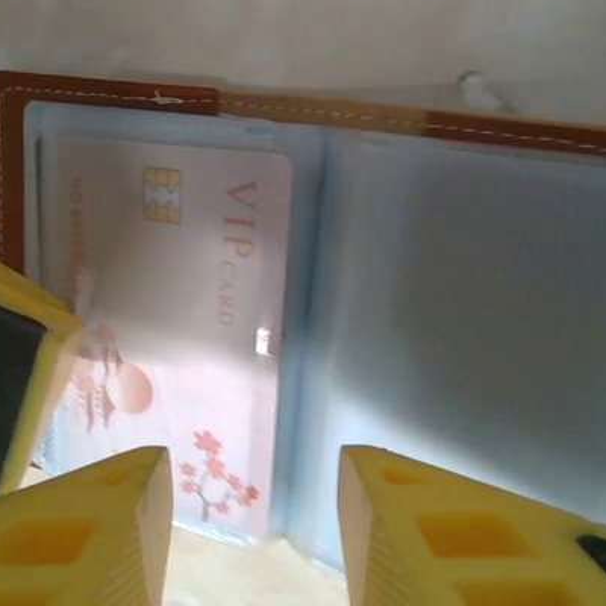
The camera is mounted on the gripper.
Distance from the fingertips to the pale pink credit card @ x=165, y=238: 0.053 m.
